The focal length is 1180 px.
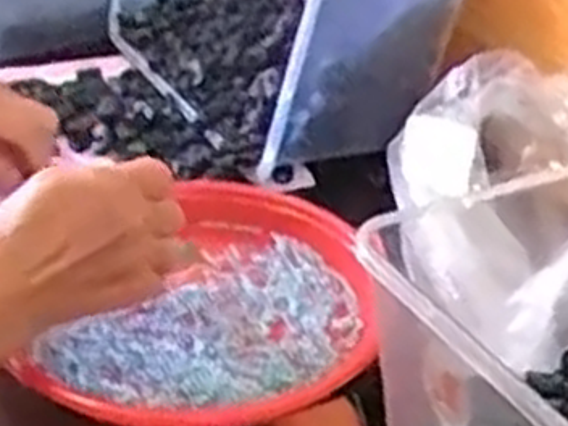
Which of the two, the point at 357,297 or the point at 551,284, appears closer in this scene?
the point at 551,284

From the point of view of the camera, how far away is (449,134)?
798mm

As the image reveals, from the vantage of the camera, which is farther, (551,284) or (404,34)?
(404,34)

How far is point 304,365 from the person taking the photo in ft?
2.292

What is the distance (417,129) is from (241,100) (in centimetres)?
17.9

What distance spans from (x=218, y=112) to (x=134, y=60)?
181 mm

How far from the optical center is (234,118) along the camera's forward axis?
908 millimetres

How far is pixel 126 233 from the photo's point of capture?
633 millimetres

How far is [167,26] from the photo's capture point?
104.7 cm

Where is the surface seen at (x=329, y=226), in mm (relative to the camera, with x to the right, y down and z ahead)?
(32, 10, 825)

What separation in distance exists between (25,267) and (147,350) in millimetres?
100

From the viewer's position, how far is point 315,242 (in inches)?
32.01

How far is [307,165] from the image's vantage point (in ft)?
2.964

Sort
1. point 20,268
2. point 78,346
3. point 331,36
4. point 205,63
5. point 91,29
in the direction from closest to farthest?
point 20,268 < point 78,346 < point 331,36 < point 205,63 < point 91,29

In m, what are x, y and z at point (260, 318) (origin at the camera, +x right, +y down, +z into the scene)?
(-0.015, 0.066, 0.736)

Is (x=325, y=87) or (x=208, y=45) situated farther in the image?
(x=208, y=45)

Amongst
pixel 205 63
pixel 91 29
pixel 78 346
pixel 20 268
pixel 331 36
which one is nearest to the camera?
pixel 20 268

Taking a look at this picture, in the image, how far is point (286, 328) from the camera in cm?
72.5

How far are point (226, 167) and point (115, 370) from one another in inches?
9.56

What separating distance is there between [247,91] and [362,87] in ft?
0.311

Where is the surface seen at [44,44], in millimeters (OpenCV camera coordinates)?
(-225, -158, 1133)

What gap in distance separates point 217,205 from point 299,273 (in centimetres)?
8.9

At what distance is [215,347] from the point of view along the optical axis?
2.311ft
